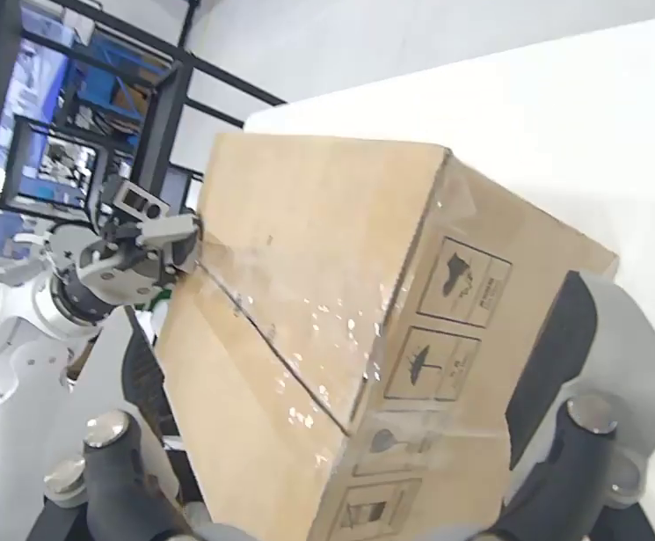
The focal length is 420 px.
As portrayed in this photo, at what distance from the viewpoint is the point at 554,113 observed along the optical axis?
0.290m

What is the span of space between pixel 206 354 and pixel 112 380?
0.731ft

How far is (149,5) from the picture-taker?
3.701 metres

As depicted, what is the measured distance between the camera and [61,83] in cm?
325.1

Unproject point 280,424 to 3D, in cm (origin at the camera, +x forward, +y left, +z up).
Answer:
(21.6, 2.4, -7.9)

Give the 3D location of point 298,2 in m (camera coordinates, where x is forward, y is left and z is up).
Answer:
(2.200, 0.170, 1.414)

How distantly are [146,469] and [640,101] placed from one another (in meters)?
0.310

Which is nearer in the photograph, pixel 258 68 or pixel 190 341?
pixel 190 341

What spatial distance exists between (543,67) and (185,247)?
0.328 m

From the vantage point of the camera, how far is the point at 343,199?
0.689 ft

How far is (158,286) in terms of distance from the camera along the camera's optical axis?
39.0 centimetres

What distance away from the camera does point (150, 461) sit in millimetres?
80

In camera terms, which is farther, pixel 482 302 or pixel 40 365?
pixel 40 365

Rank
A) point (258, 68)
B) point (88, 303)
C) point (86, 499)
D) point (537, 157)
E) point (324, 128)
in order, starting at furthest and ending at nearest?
point (258, 68)
point (324, 128)
point (88, 303)
point (537, 157)
point (86, 499)

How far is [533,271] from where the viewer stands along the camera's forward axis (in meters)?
0.206

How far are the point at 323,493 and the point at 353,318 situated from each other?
0.074 meters

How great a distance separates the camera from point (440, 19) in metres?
1.281

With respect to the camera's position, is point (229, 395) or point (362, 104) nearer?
point (229, 395)

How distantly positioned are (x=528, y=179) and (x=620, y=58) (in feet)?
0.320

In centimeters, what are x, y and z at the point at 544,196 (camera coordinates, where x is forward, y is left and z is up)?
(28.8, -15.3, 4.9)

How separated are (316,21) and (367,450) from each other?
2.180m

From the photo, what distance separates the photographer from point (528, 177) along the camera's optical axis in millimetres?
301

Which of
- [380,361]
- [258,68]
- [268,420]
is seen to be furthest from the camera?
[258,68]
